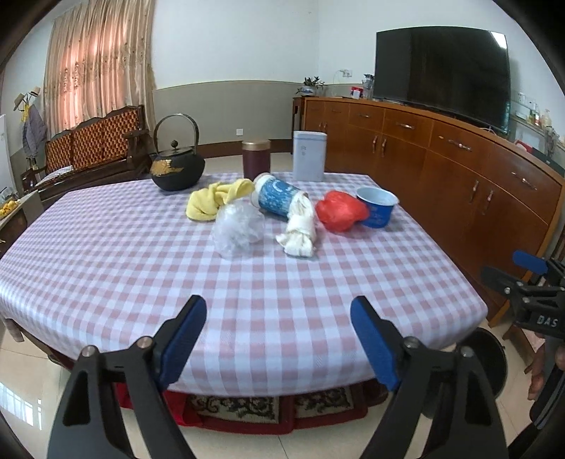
[request] Give the depth of point (x=245, y=295) relative to the camera. Answer in m. Round it. Leave out the unit.
[reply] 0.2
[request] distance from camera to point (x=302, y=126)? Answer in m. Round it. Leave out the unit.
[reply] 2.1
[request] What distance separates point (x=304, y=154) from the camera? Answer in m. Round it. Leave out the unit.
[reply] 0.5
[request] Which object, point (x=283, y=147) or point (x=396, y=308), has more distance to the camera?
[reply] point (x=283, y=147)
